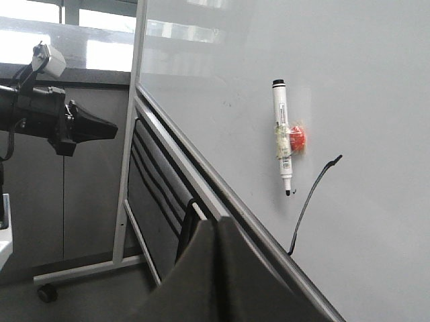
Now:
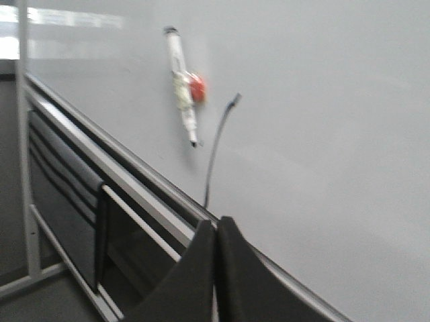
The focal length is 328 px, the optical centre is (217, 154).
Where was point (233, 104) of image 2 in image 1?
[333, 163]
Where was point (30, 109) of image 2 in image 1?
[137, 117]
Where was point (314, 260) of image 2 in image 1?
out of view
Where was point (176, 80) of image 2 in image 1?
[279, 131]
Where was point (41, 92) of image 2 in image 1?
[148, 104]
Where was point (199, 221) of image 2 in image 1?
[282, 265]
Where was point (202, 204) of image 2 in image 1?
[287, 250]
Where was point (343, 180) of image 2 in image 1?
out of view
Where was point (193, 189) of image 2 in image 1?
[279, 233]
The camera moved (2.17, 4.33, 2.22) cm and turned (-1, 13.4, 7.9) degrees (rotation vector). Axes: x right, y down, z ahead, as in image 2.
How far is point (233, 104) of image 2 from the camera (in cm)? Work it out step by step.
In image 1: (333, 163)
Lens distortion: small
Without the rotation = (333, 163) rotated by (1, -13.4, -7.9) degrees = (252, 147)
Disparity in y = 147 − 104 = 43 px
Pixels from centre = 147 − 154 = -7 px
Depth = (focal length × move down − pixels from centre × move ahead) ÷ disparity = (328 × 4.33 − (-7) × 2.22) ÷ 43 = (1420.24 − (-15.54)) ÷ 43 = 1435.78 ÷ 43 = 33.4 cm
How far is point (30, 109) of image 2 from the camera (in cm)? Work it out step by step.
In image 1: (137, 117)
Lens distortion: small
Without the rotation = (137, 117) rotated by (1, -13.4, -7.9) degrees = (44, 126)
Disparity in y = 126 − 109 = 17 px
Pixels from centre = 126 − 154 = -28 px
Depth = (focal length × move down − pixels from centre × move ahead) ÷ disparity = (328 × 4.33 − (-28) × 2.22) ÷ 17 = (1420.24 − (-62.16)) ÷ 17 = 1482.4 ÷ 17 = 87.2 cm
